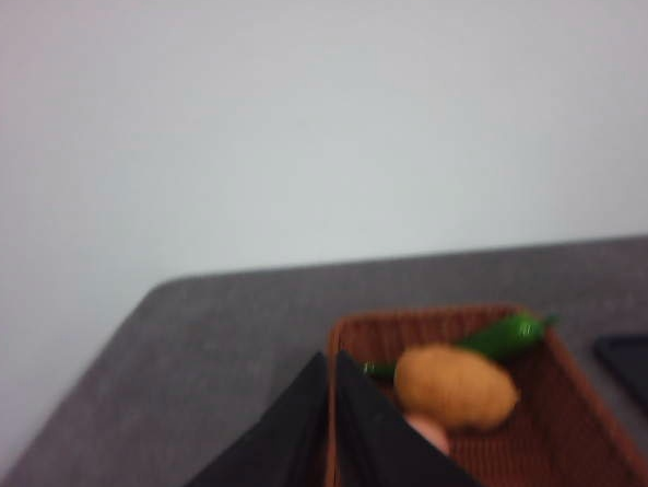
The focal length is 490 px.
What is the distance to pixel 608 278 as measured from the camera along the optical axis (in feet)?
2.122

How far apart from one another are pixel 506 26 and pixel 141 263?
2.047ft

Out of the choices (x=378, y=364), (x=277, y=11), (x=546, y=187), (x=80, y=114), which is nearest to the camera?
(x=378, y=364)

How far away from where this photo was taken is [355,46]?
0.665 metres

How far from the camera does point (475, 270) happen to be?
2.325 ft

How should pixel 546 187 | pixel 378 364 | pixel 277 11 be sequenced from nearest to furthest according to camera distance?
pixel 378 364 → pixel 277 11 → pixel 546 187

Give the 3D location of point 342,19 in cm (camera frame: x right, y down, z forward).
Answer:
(2.4, -29.3, 65.2)

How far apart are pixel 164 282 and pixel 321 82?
38.9 centimetres

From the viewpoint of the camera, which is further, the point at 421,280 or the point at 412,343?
the point at 421,280

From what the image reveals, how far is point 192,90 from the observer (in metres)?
0.682

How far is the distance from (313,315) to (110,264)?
352 mm

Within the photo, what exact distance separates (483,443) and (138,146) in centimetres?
58.4

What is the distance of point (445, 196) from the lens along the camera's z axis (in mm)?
743

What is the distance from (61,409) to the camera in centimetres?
50.2

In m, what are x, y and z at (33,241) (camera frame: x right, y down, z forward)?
(-0.438, -0.003, 0.759)

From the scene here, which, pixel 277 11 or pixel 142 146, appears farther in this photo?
pixel 142 146

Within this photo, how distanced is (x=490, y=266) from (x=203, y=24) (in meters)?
0.512

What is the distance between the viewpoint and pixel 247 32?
2.154 feet

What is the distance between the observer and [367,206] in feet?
2.451

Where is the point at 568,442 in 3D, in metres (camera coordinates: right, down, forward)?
(0.172, 0.140, 0.348)

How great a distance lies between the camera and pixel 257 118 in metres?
0.697

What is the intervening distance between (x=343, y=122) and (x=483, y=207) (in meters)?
0.249

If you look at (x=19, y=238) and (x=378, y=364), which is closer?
(x=378, y=364)
